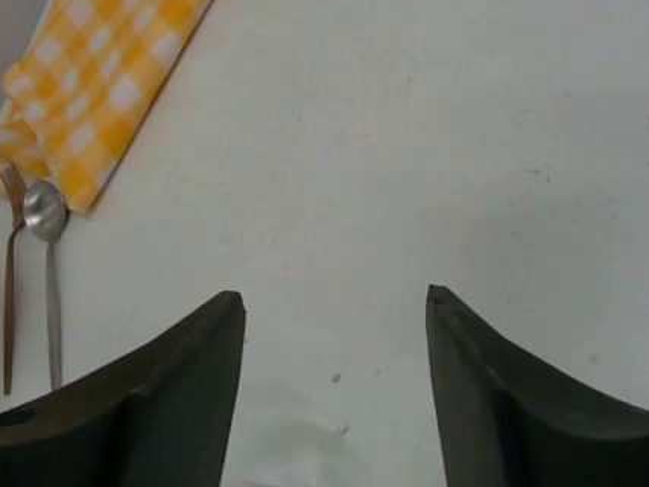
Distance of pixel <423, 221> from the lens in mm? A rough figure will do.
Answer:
315 mm
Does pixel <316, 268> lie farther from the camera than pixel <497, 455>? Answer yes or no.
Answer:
yes
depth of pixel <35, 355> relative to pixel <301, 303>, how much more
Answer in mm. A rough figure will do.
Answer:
136 mm
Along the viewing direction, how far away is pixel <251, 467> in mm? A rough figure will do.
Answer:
330 mm
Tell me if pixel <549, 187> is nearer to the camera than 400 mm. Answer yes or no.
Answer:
yes
